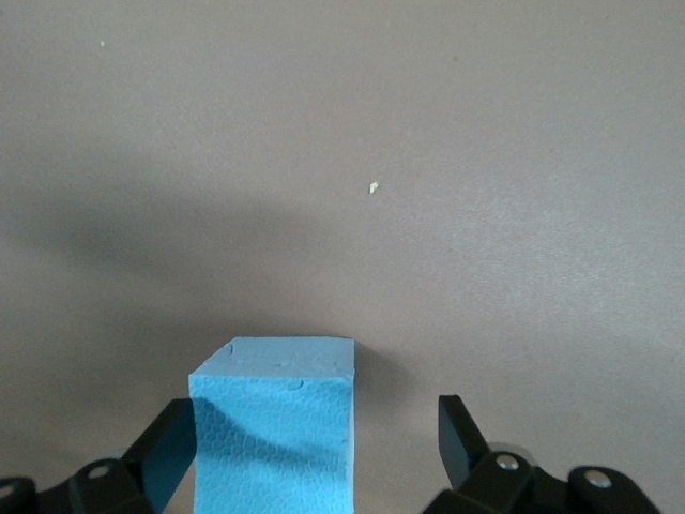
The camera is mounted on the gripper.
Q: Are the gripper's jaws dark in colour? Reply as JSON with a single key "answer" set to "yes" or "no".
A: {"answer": "yes"}
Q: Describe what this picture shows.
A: A light blue block with a textured side sits between the two black jaws of a gripper, above a plain grey-brown surface with a few tiny pale specks.
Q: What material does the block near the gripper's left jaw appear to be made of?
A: Foam
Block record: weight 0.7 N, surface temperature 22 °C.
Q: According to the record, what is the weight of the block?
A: The block weighs 0.7 N.
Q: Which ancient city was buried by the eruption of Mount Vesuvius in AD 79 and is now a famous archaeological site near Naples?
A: Pompeii
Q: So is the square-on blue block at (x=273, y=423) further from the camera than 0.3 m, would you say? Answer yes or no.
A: No.
